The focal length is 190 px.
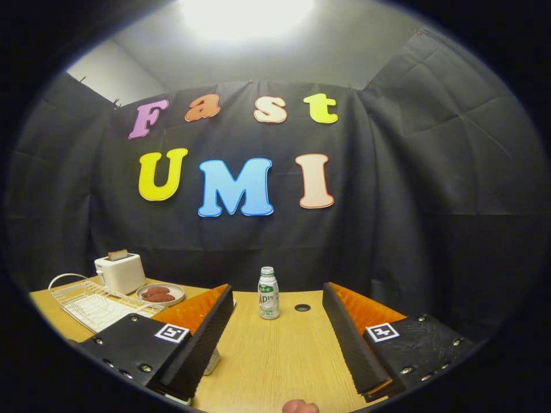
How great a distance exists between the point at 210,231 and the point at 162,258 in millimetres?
311

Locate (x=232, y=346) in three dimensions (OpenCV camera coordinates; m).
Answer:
(-0.106, 0.374, 0.313)

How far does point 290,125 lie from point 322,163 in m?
0.278

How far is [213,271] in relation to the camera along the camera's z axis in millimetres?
772

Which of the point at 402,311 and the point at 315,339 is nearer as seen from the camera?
the point at 315,339

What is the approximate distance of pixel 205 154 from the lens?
0.822 m

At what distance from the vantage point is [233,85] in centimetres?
87.4

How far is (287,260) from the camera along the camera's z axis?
0.794m

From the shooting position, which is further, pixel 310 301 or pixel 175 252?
pixel 175 252

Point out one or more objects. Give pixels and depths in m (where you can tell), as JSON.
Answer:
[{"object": "bottle", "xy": [268, 292], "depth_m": 0.452}, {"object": "black cloth wall", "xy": [426, 190], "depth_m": 0.539}, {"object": "toaster", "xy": [119, 273]}, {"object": "strong ceiling light", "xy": [246, 14]}]

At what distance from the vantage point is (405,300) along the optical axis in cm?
53.1

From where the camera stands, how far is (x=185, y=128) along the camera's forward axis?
83.2cm

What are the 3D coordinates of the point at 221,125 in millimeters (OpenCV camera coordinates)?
(-276, -472, 841)

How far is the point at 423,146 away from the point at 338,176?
43.0 centimetres

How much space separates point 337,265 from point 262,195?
0.506 meters

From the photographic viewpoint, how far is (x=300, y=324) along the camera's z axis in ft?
1.393

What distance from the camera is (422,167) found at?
21.88 inches

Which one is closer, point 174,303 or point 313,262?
point 174,303
